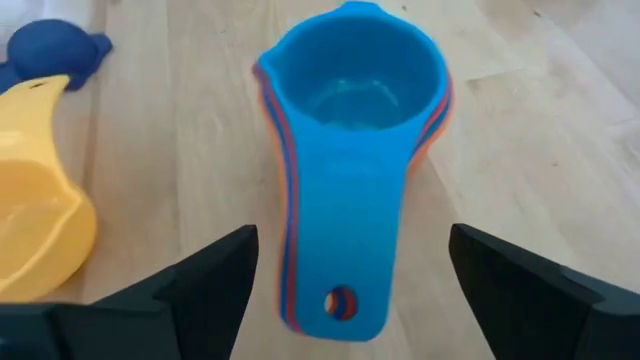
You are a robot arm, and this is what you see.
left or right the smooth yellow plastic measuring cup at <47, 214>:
left
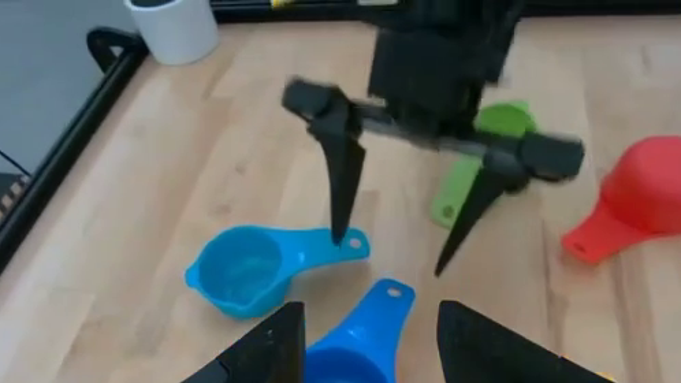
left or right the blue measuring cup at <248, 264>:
left
